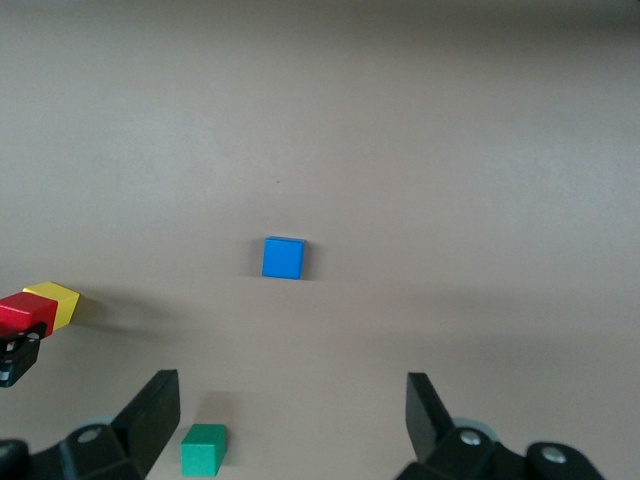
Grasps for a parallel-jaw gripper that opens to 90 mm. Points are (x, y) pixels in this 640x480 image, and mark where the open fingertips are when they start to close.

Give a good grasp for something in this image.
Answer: [[259, 253], [311, 259]]

